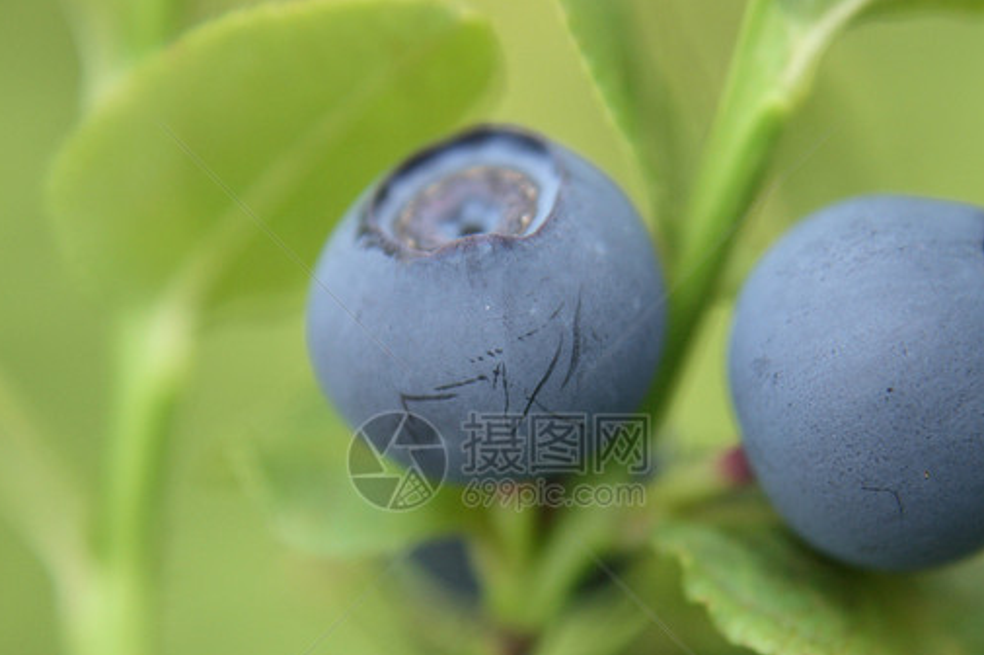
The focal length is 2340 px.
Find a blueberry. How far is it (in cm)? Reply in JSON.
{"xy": [897, 383], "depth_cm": 4.9}
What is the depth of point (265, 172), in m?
0.057
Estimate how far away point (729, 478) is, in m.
0.055
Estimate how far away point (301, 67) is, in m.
0.055
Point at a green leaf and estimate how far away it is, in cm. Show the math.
Position in the image: (262, 141)
Opposite edges: (67, 246), (480, 20)
Size in the image = sqrt((480 - 67)^2 + (246 - 20)^2) = 471 px
Physical size: about 1.1 cm
Depth = focal length * physical size / size in the image = 2340 * 1.1 / 471 = 5.5 cm
